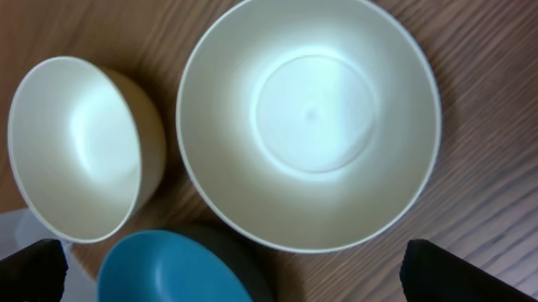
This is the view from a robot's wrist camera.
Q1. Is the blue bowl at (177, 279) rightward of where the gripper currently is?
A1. no

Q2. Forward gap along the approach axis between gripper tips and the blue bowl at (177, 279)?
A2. 192 mm

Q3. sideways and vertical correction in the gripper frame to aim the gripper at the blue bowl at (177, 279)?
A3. left 53 mm, down 217 mm

